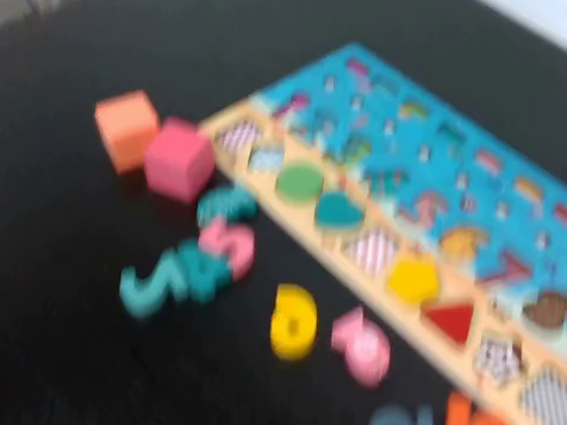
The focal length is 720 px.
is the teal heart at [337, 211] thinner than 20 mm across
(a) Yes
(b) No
b
